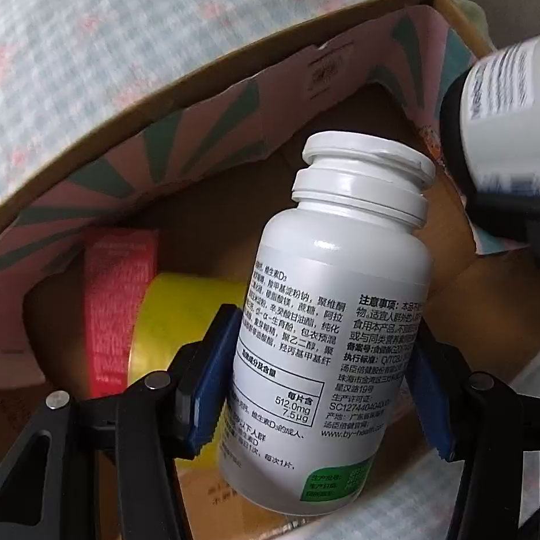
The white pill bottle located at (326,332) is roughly 2 in across.
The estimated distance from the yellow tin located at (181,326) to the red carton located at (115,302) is 2 in.
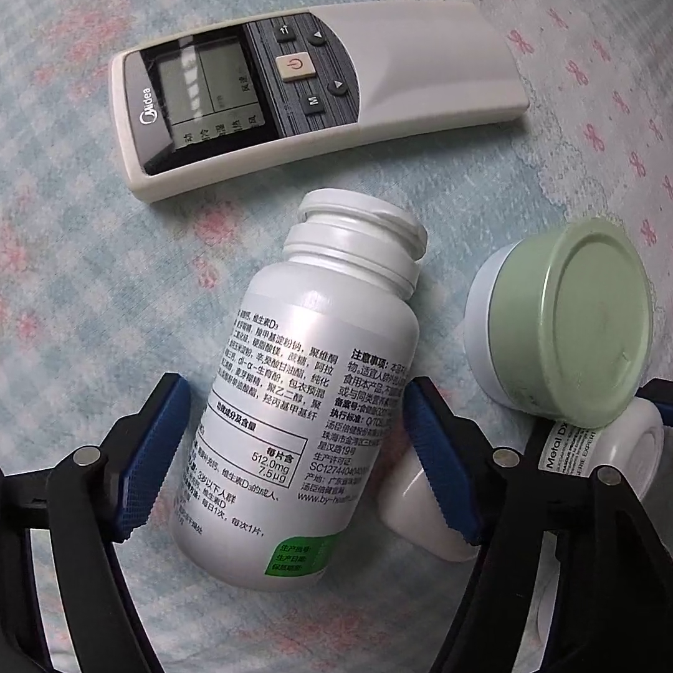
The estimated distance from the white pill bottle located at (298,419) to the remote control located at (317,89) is 4 in.
